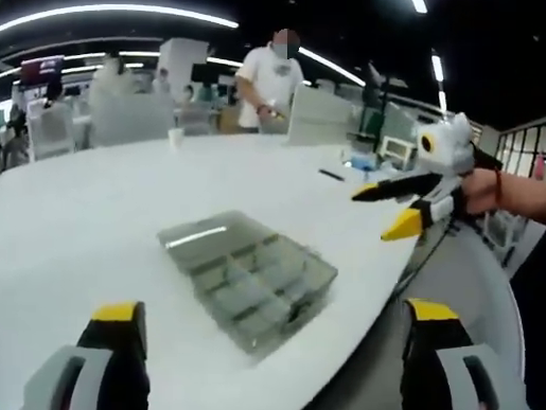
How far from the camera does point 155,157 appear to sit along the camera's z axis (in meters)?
0.763

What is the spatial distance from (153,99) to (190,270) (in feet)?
4.111

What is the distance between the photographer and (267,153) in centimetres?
102.9

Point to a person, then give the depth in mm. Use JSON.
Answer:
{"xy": [268, 77], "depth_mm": 1534}

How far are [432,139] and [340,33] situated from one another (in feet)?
15.811

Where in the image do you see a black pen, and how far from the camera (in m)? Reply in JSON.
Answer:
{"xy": [330, 175], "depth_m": 0.854}

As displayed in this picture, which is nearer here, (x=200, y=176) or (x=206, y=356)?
(x=206, y=356)

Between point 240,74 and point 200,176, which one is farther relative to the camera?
point 240,74

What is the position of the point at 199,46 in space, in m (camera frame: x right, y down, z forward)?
(-1.679, -3.683, 4.054)

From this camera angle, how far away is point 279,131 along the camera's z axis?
1684 millimetres

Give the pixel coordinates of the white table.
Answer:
[60,226]

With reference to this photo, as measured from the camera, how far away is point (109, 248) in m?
0.306

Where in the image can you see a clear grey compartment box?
(251, 283)

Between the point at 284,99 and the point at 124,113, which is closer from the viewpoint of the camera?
the point at 124,113

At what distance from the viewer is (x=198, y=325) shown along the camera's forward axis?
9.10 inches

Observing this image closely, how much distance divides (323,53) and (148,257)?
18.045 feet

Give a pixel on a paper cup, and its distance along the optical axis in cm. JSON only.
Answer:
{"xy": [175, 138], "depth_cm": 90.8}

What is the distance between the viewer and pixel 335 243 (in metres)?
0.441

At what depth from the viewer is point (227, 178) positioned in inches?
26.11

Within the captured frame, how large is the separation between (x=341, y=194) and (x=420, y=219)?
0.511m

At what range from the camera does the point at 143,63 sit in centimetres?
389.2

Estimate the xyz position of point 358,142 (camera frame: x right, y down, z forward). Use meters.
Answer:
(0.773, -0.564, 1.873)
